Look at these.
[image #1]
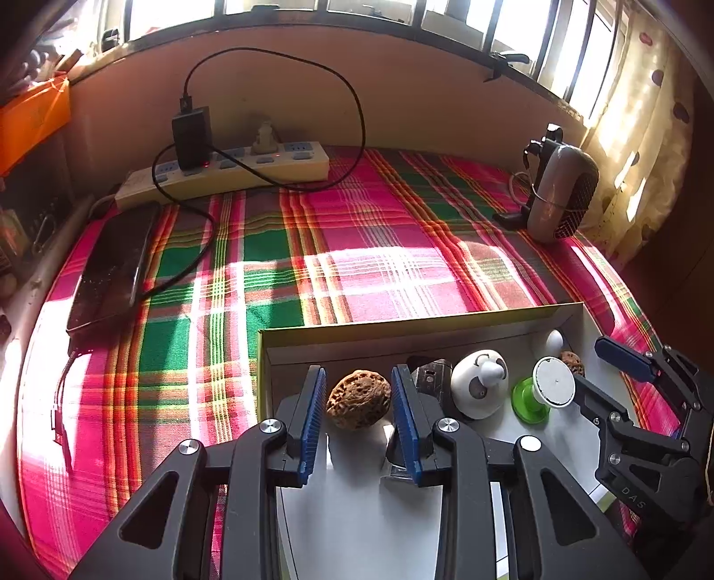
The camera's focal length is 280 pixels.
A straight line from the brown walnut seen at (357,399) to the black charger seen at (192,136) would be 30 centimeters long.
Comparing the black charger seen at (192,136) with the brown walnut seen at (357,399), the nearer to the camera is the brown walnut.
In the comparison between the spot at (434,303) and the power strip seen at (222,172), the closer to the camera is the spot at (434,303).
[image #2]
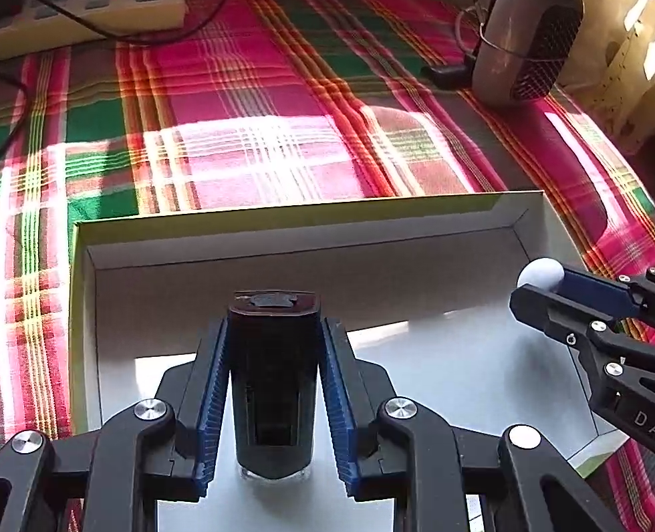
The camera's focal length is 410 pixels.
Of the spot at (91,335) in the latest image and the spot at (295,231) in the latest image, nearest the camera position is the spot at (91,335) in the latest image.
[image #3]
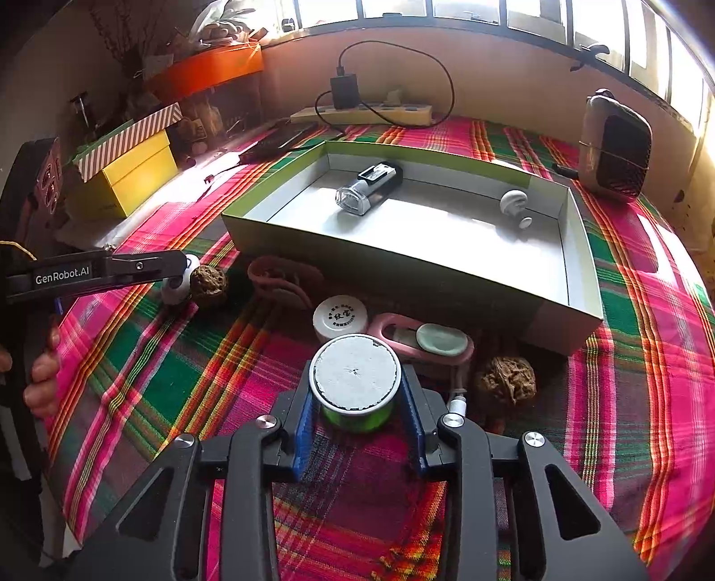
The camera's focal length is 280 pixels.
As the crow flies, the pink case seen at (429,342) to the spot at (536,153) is 40 centimeters.
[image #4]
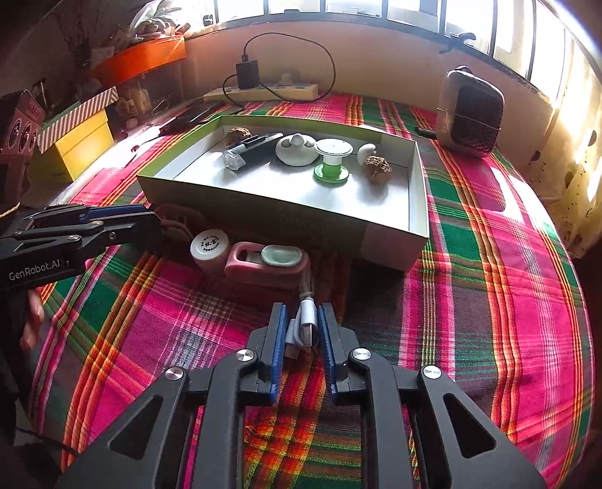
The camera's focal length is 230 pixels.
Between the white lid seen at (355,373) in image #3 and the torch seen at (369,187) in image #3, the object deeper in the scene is the torch.
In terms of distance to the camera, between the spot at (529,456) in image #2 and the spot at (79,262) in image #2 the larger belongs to the spot at (79,262) in image #2.
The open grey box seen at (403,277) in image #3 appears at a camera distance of 14 centimeters.
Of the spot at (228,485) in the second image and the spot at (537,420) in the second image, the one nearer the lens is the spot at (228,485) in the second image.
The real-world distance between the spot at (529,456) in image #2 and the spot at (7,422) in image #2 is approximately 17 centimeters.
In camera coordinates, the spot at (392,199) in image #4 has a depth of 19 centimeters.
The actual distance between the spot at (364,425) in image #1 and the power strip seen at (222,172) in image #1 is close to 27 centimeters.
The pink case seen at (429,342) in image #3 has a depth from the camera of 11 centimeters.
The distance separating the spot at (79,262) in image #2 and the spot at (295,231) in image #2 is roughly 9 centimeters.
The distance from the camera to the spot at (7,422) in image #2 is 12 centimeters.
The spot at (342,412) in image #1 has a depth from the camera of 11 centimeters.
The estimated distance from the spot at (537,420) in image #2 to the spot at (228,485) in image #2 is 15 centimeters.
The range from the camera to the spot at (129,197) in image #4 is 21 centimeters.
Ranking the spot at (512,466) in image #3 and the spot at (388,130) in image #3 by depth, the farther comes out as the spot at (388,130) in image #3.
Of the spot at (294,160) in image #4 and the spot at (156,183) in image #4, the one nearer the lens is the spot at (156,183) in image #4.
